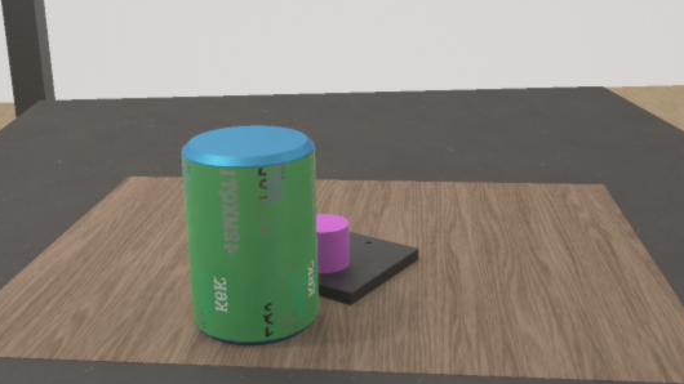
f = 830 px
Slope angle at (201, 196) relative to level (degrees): 90 degrees
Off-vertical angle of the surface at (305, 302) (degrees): 0 degrees
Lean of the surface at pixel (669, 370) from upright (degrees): 90 degrees
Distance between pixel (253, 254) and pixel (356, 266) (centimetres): 11.8 centimetres
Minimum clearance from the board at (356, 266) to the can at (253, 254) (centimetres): 0.7 centimetres
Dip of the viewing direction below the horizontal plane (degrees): 19 degrees
